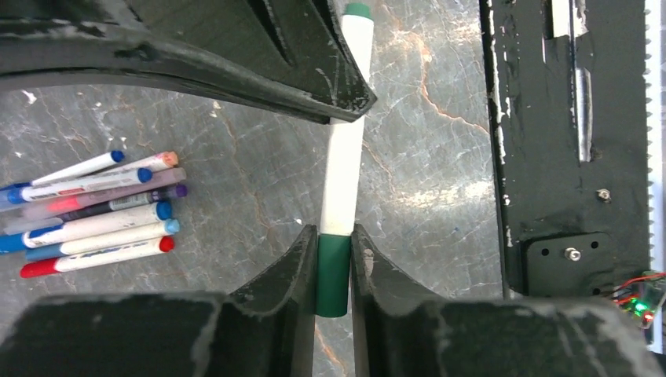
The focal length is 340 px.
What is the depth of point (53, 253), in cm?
26.6
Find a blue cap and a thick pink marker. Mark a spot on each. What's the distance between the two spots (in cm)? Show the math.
Blue cap: at (144, 172), depth ≈ 24.9 cm
Thick pink marker: at (38, 211), depth ≈ 25.5 cm
Offset in the image plane ≈ 9.0 cm
Depth offset = 25.5 - 24.9 = 0.6 cm
Total distance = sqrt(offset in the image plane^2 + depth offset^2) = sqrt(9.0^2 + 0.6^2) = 9.0 cm
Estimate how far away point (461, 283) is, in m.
0.28
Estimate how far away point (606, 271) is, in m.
0.28
